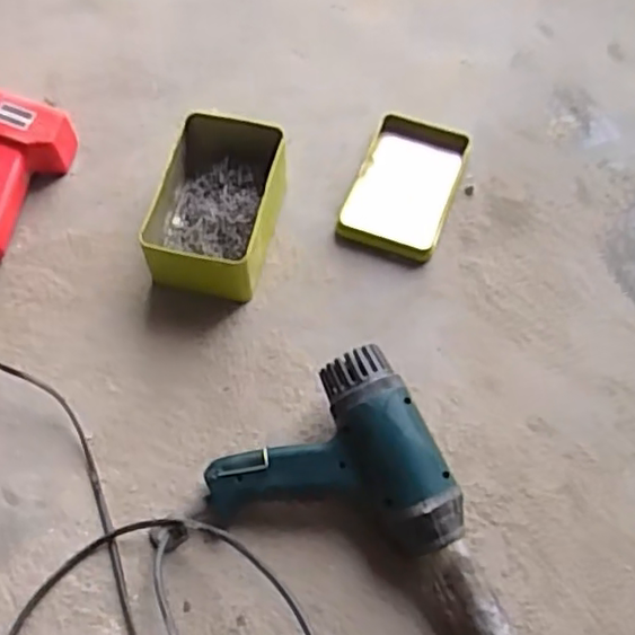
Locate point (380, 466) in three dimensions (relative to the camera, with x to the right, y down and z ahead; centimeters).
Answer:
(4.4, 10.4, 48.6)

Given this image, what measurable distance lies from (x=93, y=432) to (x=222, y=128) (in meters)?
0.279

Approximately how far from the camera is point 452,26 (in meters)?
0.763

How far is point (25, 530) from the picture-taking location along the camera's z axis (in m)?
0.516

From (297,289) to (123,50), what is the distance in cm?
31.8

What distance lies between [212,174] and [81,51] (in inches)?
8.50

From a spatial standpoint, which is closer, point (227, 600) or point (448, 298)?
point (227, 600)

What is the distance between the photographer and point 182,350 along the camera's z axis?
588mm

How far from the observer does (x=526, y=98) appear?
720 millimetres

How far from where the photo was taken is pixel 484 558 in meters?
0.508

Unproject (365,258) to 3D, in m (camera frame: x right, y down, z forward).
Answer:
(0.042, -0.049, 0.630)

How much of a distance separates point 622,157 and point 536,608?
1.404ft

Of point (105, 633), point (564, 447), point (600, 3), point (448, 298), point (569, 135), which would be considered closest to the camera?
point (105, 633)

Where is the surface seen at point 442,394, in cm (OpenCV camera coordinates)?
(10.0, 6.4, 57.2)

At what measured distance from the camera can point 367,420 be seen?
490 millimetres

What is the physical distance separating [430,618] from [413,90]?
0.491 meters

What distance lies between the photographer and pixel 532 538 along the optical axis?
0.516 meters

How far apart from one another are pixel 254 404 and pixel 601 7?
0.565 m

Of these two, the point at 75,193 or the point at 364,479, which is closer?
the point at 364,479

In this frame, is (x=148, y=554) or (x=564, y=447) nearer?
(x=148, y=554)

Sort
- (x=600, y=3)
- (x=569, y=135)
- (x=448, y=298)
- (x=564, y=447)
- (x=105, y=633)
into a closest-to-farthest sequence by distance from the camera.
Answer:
(x=105, y=633) → (x=564, y=447) → (x=448, y=298) → (x=569, y=135) → (x=600, y=3)

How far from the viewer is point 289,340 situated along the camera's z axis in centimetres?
59.2

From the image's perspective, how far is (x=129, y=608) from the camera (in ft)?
1.586
